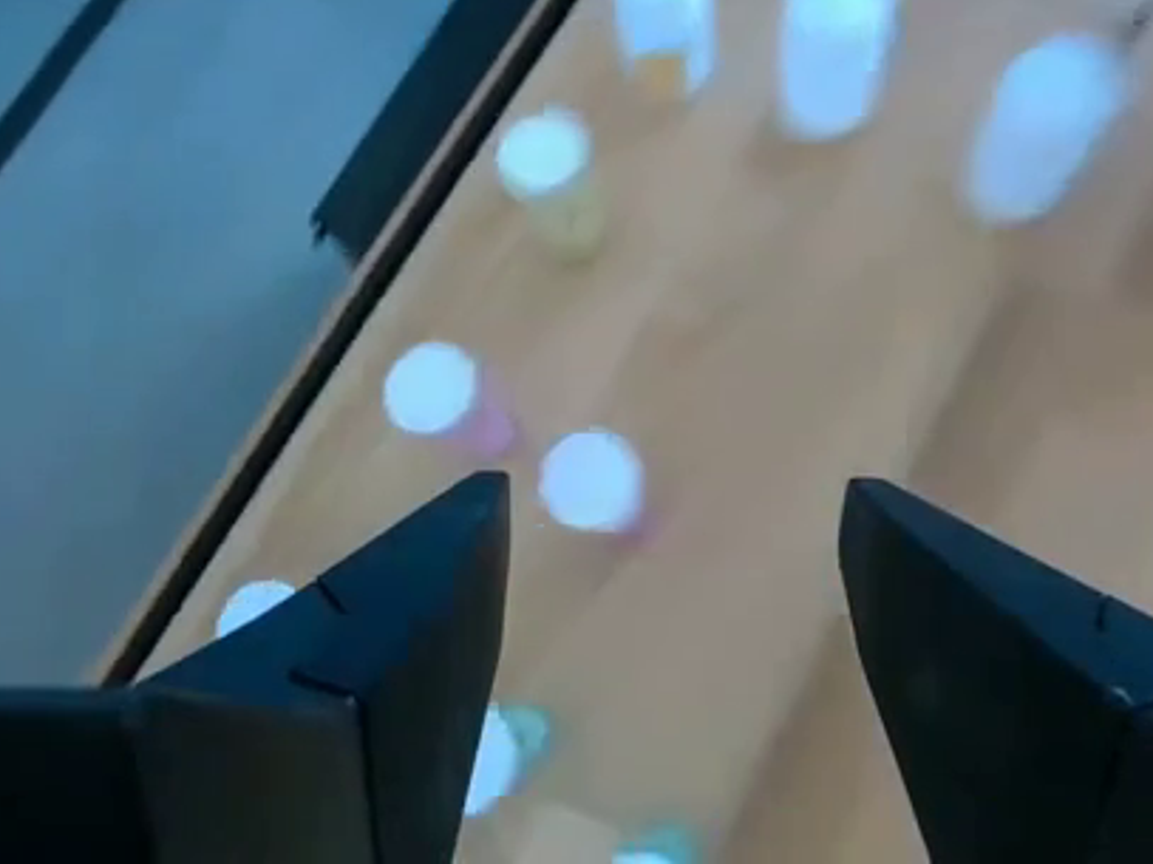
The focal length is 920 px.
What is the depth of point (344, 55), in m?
1.485
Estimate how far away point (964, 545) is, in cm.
8.3
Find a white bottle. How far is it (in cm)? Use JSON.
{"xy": [837, 29], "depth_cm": 28.4}
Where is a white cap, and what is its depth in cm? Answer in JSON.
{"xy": [593, 471], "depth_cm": 25.0}
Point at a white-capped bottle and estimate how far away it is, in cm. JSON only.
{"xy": [1063, 86], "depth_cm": 26.1}
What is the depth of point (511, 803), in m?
0.286
